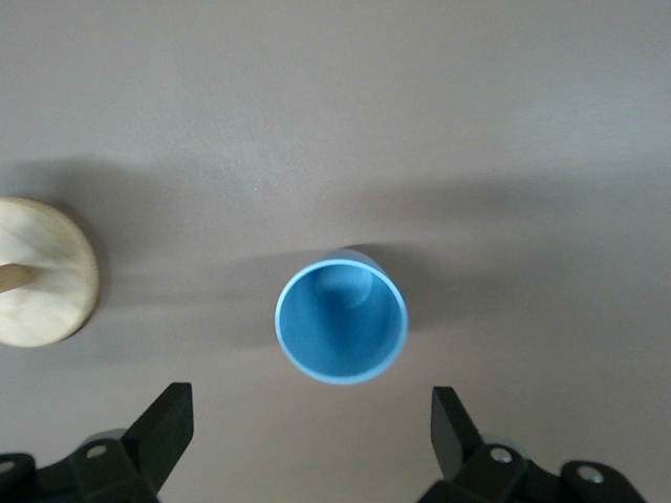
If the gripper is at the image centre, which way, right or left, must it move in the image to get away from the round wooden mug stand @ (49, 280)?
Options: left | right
right

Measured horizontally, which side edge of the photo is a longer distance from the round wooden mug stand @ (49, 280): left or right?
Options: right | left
right

